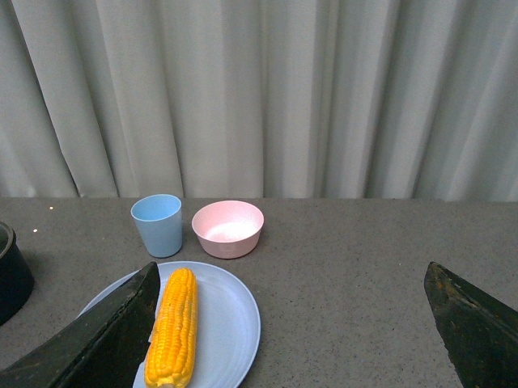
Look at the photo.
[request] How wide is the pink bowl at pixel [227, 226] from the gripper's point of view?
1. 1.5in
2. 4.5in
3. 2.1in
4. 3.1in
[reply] 2. 4.5in
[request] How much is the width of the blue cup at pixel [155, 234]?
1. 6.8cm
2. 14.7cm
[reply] 1. 6.8cm
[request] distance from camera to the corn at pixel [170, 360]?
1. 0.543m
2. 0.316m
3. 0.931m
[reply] 2. 0.316m
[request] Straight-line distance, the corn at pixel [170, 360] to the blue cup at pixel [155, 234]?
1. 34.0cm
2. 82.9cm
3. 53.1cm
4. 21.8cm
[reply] 4. 21.8cm
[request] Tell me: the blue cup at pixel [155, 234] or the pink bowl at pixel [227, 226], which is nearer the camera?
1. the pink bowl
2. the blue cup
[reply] 2. the blue cup
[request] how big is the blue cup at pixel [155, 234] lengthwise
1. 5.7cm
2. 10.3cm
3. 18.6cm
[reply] 2. 10.3cm
